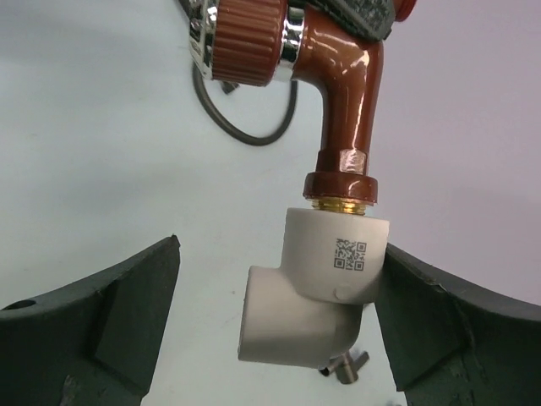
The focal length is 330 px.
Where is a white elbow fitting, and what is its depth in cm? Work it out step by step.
Position in the image: (301, 320)
Opposite edges: (302, 365), (324, 212)
Apparent size = sqrt((324 - 302)**2 + (365 - 212)**2) = 155 px
Actual size ~ 5.3 cm
Depth = focal length * actual size / apparent size = 330 * 5.3 / 155 = 11.3 cm
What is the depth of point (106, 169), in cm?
33.0
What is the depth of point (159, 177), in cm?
37.1
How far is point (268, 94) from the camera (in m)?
0.569
